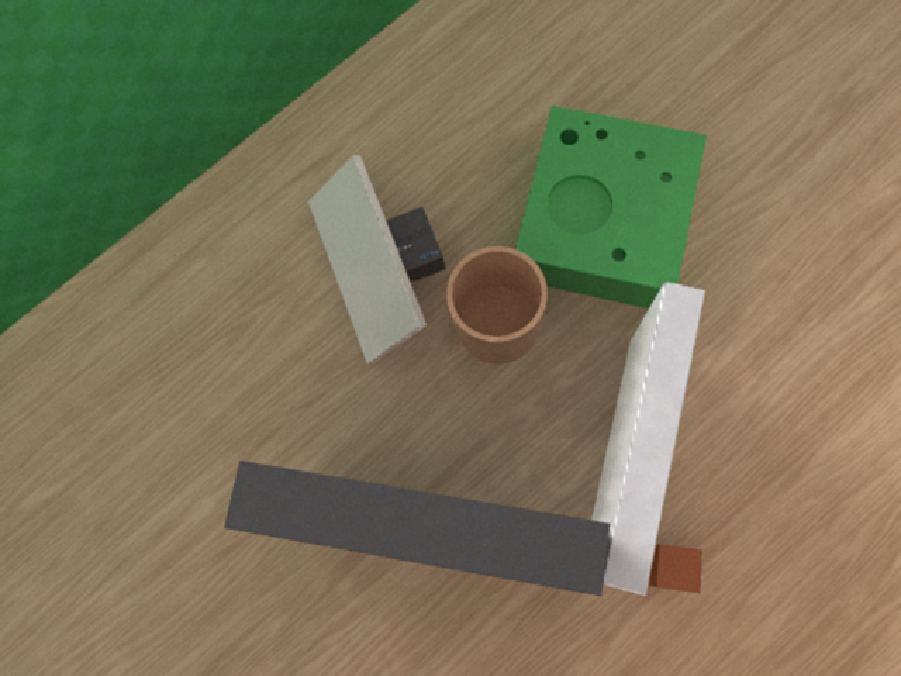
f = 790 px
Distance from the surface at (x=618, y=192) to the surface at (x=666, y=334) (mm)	176 mm
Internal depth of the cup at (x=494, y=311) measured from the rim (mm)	77 mm
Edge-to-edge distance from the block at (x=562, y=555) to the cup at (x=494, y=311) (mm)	122 mm
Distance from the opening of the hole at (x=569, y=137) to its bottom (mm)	24 mm
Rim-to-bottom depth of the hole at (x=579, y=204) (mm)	6 mm
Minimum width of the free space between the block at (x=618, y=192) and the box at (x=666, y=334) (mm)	31 mm
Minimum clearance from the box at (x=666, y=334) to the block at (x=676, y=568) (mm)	23 mm
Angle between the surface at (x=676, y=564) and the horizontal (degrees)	0°
